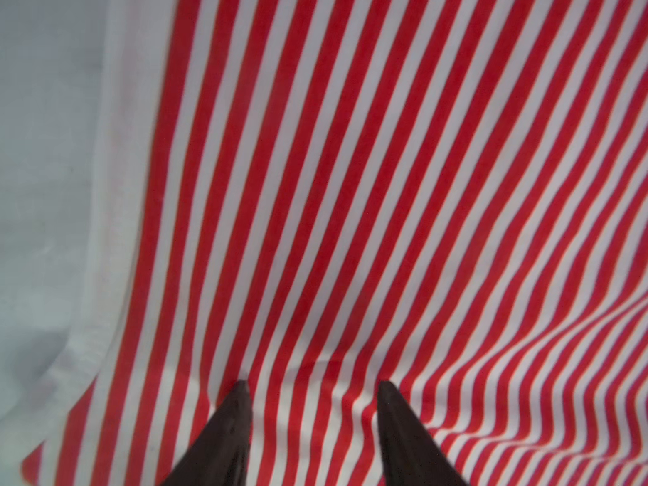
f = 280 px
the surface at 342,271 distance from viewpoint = 96 millimeters
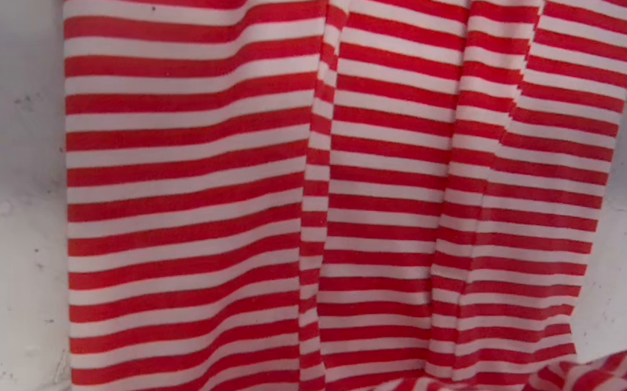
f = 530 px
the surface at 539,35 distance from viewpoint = 227 millimeters
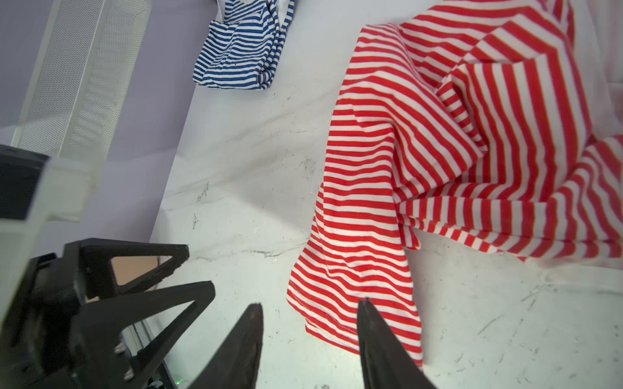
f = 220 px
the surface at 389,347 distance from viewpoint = 68 millimeters
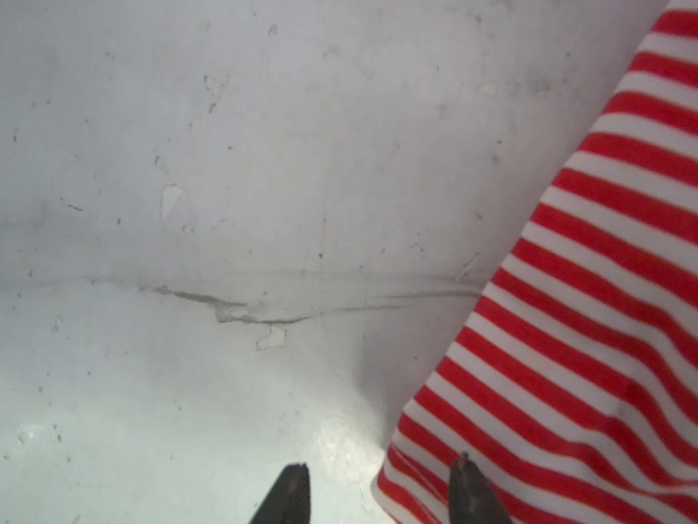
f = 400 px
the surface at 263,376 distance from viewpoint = 132 millimeters
